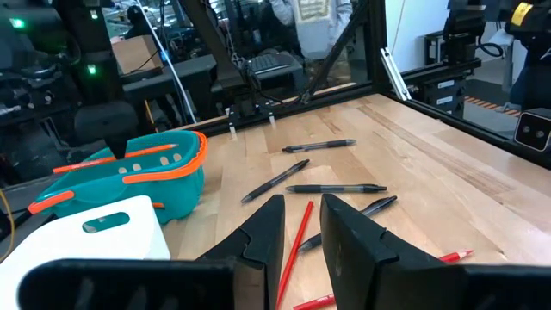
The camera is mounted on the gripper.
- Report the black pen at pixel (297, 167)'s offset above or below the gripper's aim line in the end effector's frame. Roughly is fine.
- The TCP, moving up or down in gripper coordinates to center on the black pen at pixel (297, 167), needs to go 13 centimeters down.
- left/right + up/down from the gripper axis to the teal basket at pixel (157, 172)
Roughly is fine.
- It's 17 centimeters to the left and 9 centimeters down.
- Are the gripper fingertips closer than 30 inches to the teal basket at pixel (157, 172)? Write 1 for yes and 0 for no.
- 1
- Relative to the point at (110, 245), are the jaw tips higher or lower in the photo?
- The jaw tips are higher in the photo.
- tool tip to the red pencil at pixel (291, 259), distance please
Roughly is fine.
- The gap is 22 centimeters.
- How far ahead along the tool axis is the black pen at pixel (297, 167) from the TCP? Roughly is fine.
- Estimated 35 centimeters.
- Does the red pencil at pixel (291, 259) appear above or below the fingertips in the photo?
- The red pencil at pixel (291, 259) appears below the fingertips in the photo.
